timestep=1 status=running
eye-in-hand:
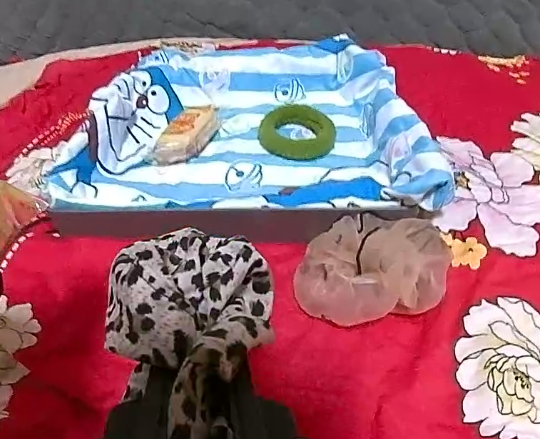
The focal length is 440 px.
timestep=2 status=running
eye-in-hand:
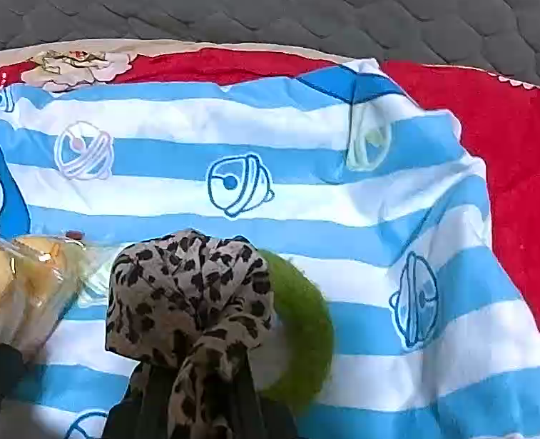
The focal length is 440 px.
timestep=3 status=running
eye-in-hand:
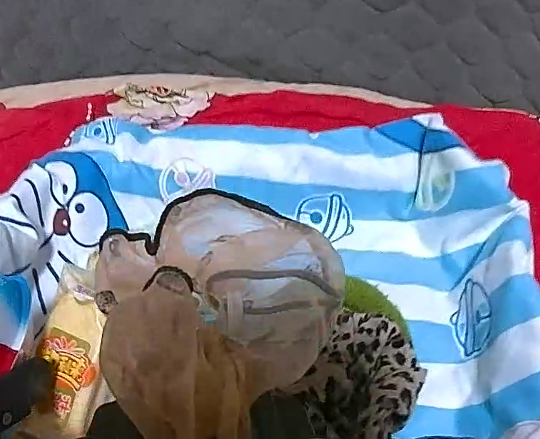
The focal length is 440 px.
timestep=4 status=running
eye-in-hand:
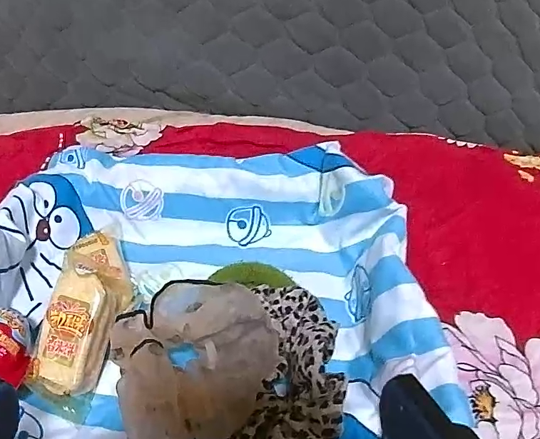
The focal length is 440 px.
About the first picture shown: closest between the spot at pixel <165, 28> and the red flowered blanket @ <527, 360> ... The red flowered blanket @ <527, 360>
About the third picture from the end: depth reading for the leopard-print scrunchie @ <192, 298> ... 0.115 m
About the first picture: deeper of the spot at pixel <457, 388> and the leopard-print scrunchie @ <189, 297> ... The spot at pixel <457, 388>
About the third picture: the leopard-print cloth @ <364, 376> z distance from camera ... 0.157 m
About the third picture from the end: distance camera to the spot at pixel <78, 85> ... 0.327 m
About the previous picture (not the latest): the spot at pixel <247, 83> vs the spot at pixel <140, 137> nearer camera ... The spot at pixel <140, 137>
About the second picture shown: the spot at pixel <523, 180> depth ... 0.243 m
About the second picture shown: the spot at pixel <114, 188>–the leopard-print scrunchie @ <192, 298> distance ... 0.135 m
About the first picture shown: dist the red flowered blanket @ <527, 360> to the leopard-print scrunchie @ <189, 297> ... 0.240 m
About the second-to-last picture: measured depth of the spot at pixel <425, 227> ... 0.249 m
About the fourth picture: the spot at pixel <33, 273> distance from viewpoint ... 0.311 m
